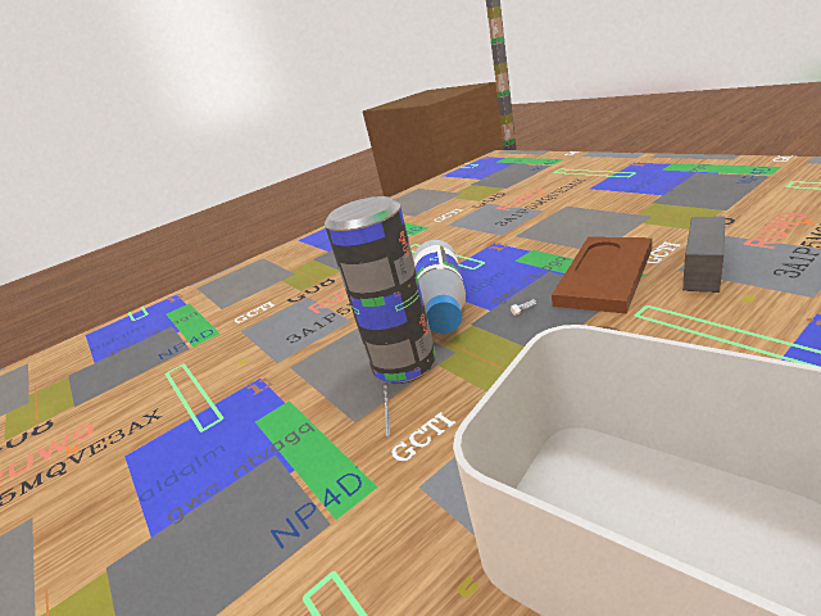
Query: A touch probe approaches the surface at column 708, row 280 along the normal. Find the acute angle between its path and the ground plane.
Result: about 0 deg
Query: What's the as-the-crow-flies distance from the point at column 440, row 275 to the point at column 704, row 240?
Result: about 215 millimeters
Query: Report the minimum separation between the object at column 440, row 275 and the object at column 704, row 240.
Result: about 176 millimeters
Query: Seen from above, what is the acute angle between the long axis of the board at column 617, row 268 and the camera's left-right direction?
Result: about 58 deg
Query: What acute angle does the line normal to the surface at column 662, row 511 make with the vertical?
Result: about 0 deg
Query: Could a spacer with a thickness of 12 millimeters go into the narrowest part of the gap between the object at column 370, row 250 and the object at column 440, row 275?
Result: no
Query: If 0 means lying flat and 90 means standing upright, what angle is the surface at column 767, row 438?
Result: about 90 deg
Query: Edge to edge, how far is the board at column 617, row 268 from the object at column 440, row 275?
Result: about 73 millimeters
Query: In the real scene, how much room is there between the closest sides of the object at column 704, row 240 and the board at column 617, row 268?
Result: about 31 millimeters
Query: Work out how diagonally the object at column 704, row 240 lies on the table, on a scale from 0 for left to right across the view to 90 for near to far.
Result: about 60 deg
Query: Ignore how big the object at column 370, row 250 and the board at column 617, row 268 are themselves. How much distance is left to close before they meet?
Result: about 113 millimeters
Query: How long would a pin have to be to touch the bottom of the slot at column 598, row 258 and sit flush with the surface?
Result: about 4 millimeters
